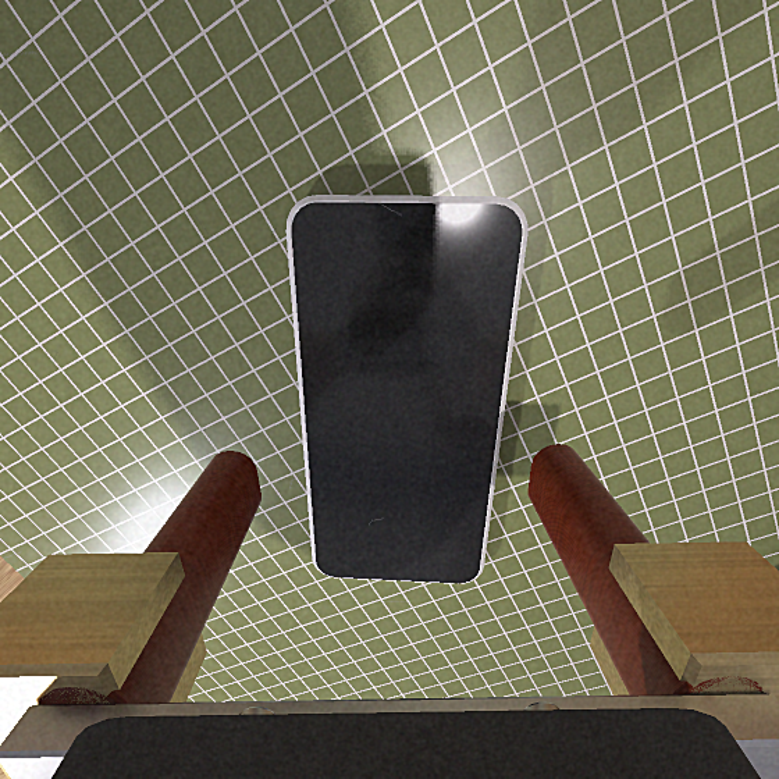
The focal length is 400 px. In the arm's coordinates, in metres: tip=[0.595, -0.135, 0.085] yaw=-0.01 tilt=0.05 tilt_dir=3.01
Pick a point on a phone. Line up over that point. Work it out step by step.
Phone: at (404, 376)
Where the gripper would land: (397, 428)
Error right in the image ≈ 0.003 m
Error up in the image ≈ 0.019 m
Image right, in the arm's axes = (cos(yaw), sin(yaw)) = (cos(-0.01), sin(-0.01)) = (1.000, -0.010)
Image up, in the arm's axes = (-sin(yaw), cos(yaw)) = (0.010, 1.000)
Move = error right · image right + error up · image up = 0.003 · (1.000, -0.010) + 0.019 · (0.010, 1.000) = (0.003, 0.019) m
Goal = tip + move = (0.595, -0.135) + (0.003, 0.019) = (0.598, -0.116) m
Distance to move = √(0.003² + 0.019²) = 0.019 m
Lined up to begin with (within 0.02 m)? 0.019 < 0.02, so yes
